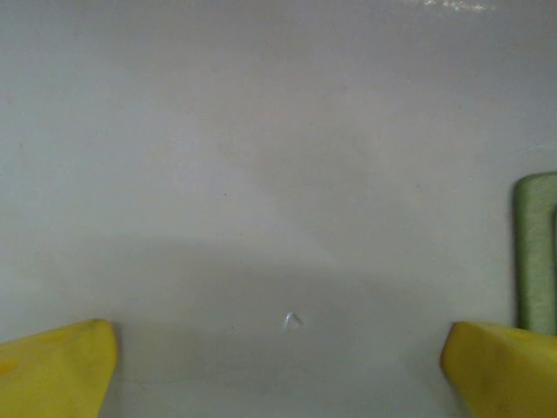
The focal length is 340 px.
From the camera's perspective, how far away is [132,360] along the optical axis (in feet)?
0.324

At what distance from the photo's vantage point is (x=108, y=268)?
9.6 centimetres

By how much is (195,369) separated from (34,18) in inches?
4.16

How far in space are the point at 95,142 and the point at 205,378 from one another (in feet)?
0.240

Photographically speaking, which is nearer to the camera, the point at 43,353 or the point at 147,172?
the point at 43,353

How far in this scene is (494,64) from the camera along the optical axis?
0.269 ft

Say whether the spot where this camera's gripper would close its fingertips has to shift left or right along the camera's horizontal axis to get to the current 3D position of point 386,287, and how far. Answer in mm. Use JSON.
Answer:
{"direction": "right", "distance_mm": 27}

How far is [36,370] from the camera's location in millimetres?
66

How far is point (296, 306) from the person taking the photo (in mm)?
93

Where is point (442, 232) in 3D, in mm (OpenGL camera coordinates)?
(42, -6, -87)

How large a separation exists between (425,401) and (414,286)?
3.3cm

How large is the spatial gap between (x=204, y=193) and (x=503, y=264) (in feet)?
0.261

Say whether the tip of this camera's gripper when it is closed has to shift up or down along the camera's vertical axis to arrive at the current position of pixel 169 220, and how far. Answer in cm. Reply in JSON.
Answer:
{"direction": "up", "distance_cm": 3.2}

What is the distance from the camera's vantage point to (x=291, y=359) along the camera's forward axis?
0.310 ft

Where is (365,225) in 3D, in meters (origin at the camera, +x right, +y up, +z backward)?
(0.022, -0.004, -0.089)

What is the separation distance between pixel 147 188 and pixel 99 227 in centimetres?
1.8

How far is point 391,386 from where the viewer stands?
93 mm

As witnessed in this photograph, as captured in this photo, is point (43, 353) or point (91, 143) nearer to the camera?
point (43, 353)

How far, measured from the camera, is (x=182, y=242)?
0.307 feet

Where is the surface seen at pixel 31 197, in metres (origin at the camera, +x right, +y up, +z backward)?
(-0.070, 0.003, -0.096)

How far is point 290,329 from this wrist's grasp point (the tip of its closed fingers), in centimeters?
0.2

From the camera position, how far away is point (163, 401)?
0.327ft

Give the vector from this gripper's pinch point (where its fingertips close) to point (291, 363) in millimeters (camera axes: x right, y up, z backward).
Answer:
(2, -8, -1)

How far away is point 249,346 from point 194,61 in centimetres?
7.8
